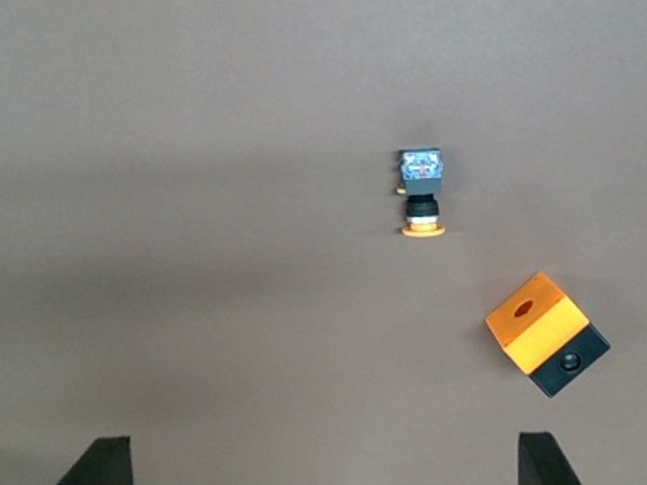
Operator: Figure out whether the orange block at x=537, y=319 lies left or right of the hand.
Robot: Right.
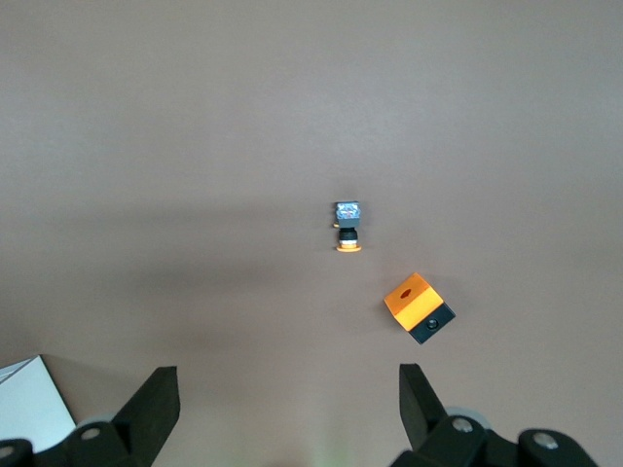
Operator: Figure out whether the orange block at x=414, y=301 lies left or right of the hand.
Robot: Right.
